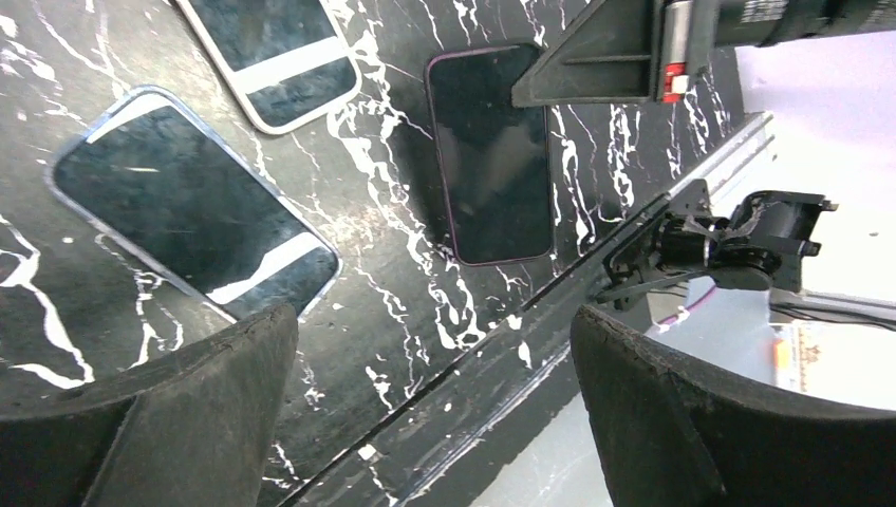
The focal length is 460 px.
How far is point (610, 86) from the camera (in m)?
0.26
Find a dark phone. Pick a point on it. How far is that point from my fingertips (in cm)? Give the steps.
Where the fingertips would meet: pixel (432, 312), depth ≈ 14.9 cm
Dark phone: pixel (489, 132), depth ≈ 29.6 cm
Forward = object depth − fingertip depth = 29.6 − 14.9 = 14.7 cm
Right of the fingertips ≈ 3.5 cm
Down from the fingertips ≈ -9.9 cm
Straight-line distance = √(forward² + right² + down²) = √(14.7² + 3.5² + (-9.9)²) = 18.1 cm
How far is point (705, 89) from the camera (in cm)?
54.1
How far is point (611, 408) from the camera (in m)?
0.11
